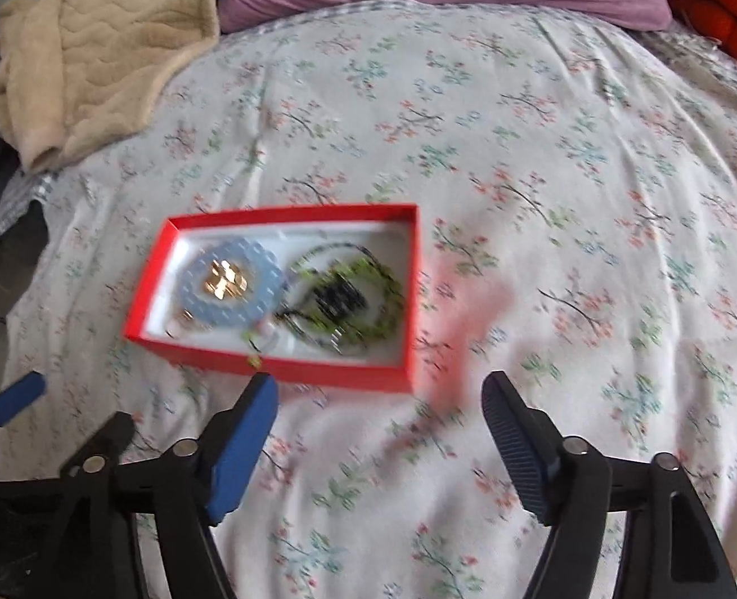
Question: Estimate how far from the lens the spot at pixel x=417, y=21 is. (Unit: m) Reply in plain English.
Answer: The range from the camera to the spot at pixel x=417, y=21 is 0.306 metres.

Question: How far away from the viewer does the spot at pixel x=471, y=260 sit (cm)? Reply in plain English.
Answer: The range from the camera to the spot at pixel x=471, y=260 is 22.0 centimetres.

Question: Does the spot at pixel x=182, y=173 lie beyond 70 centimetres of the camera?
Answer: no

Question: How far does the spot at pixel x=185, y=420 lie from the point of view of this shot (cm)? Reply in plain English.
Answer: From the lens, the spot at pixel x=185, y=420 is about 21.0 centimetres away.

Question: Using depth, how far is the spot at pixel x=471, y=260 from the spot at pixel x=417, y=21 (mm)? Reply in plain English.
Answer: distance from the spot at pixel x=471, y=260 to the spot at pixel x=417, y=21 is roughly 312 millimetres

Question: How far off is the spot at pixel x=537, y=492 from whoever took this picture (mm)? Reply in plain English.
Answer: The range from the camera to the spot at pixel x=537, y=492 is 62 millimetres.

